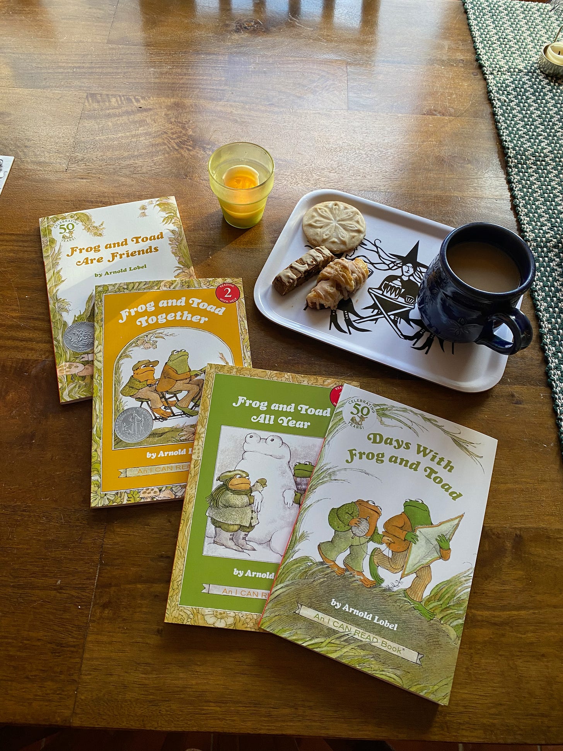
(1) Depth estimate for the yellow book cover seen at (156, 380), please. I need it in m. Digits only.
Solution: 0.632
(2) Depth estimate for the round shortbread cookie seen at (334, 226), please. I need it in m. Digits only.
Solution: 0.701
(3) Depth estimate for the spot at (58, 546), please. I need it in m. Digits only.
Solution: 0.585
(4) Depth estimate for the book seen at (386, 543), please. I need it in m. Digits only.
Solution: 0.577
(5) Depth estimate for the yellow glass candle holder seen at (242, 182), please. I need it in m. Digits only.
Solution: 0.720
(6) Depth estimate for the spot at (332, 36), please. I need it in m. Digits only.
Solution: 0.860
